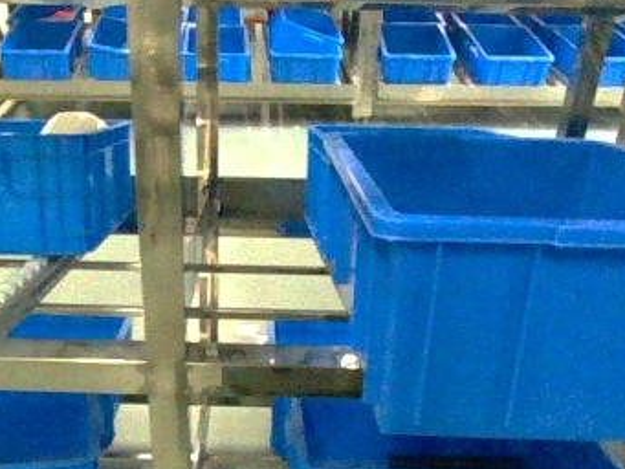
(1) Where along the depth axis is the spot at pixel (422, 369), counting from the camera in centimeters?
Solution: roughly 53.3 cm
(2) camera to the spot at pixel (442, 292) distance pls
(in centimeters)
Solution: roughly 51.5 cm
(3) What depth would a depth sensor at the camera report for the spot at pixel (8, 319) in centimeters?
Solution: roughly 81.9 cm
